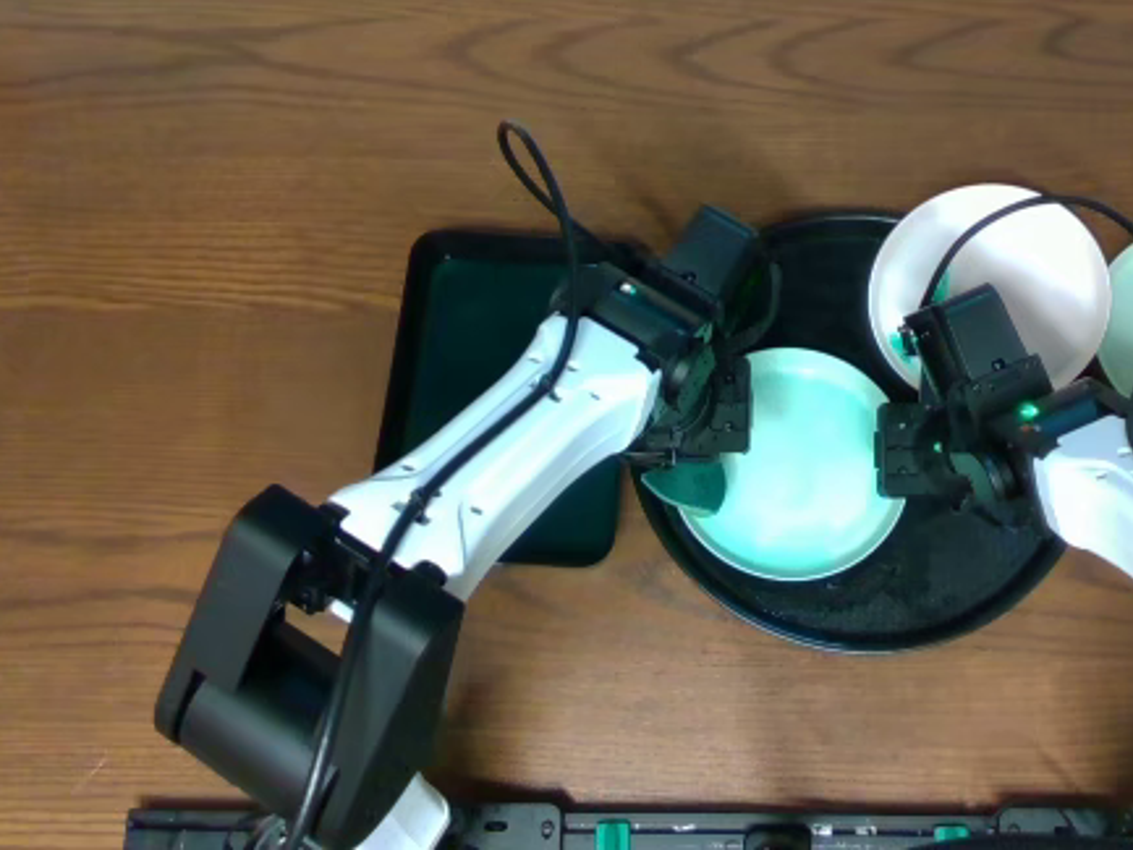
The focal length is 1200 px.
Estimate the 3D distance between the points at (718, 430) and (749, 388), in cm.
3.4
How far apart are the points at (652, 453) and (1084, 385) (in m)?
0.271
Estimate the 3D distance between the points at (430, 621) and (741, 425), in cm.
36.3
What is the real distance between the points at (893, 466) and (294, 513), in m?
0.463
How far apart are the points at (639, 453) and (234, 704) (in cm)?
35.6
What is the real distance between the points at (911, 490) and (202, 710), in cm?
49.3
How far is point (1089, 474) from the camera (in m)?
0.591
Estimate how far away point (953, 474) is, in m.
0.770
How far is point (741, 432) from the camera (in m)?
0.765
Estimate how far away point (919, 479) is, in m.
0.817
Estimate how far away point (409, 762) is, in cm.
48.1
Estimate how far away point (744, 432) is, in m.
0.765
